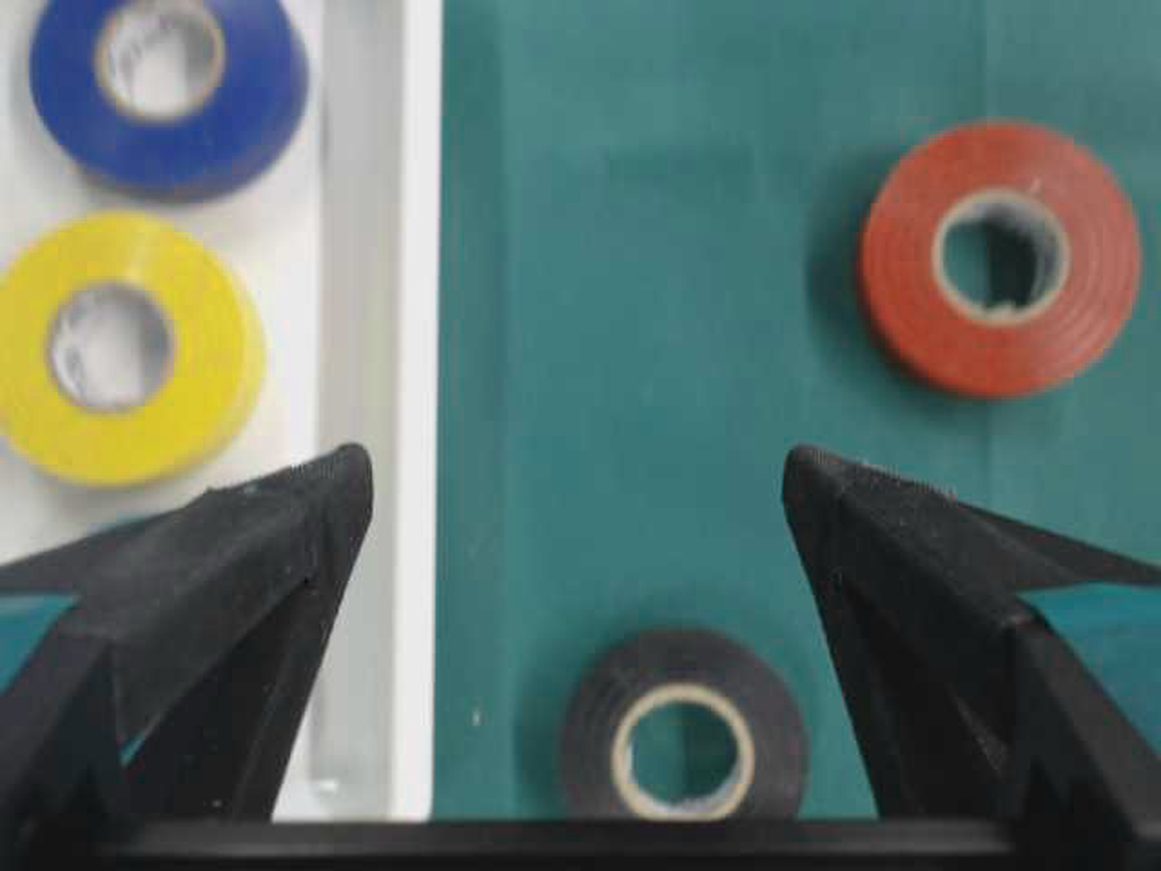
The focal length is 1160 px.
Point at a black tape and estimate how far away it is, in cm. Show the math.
Pixel: (650, 663)
Opposite edges: (566, 724), (800, 724)
Size in pixels = 800 - 566 = 234 px
Physical size ≈ 6.2 cm
Distance = focal length × physical size / size in pixels = 1160 × 6.2 / 234 = 30.7 cm
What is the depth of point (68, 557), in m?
0.111
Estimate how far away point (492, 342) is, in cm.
33.7
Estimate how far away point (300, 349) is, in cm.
33.8
